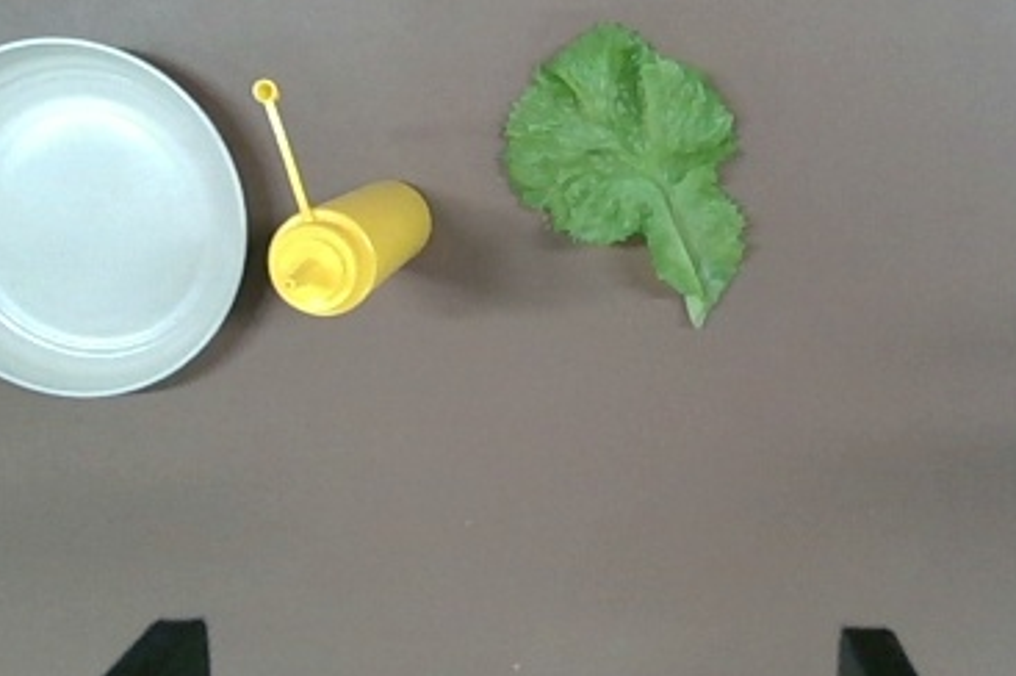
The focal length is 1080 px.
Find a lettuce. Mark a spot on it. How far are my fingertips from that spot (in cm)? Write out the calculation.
Where the fingertips would meet: pixel (534, 652), depth ≈ 16.4 cm
Lettuce: pixel (632, 159), depth ≈ 57.9 cm
Ahead = object depth − fingertip depth = 57.9 − 16.4 = 41.5 cm
Right of the fingertips ≈ 2.5 cm
Down from the fingertips ≈ -11.5 cm
Distance = √(ahead² + right² + down²) = √(41.5² + 2.5² + (-11.5)²) = 43.1 cm
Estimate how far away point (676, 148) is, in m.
0.574
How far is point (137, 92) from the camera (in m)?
0.584
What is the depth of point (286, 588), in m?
0.643
